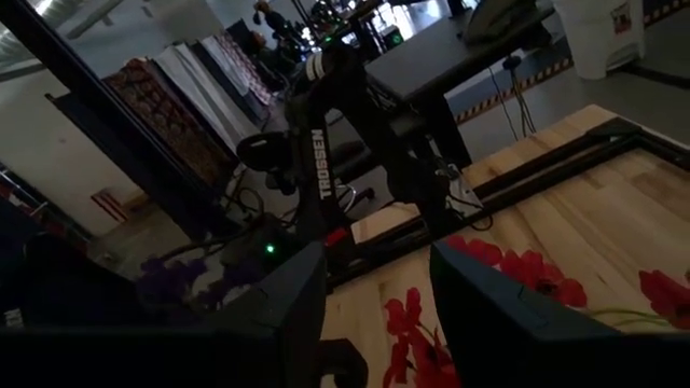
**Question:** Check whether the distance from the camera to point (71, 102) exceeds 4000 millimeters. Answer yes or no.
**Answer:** No

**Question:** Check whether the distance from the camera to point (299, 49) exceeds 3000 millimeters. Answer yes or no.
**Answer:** Yes

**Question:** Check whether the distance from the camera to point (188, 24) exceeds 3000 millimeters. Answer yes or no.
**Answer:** Yes

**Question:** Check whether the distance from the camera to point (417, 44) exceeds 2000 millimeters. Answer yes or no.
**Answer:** No

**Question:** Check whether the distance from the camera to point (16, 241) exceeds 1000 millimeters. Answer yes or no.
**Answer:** Yes

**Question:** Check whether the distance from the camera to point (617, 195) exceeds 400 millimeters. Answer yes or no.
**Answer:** Yes

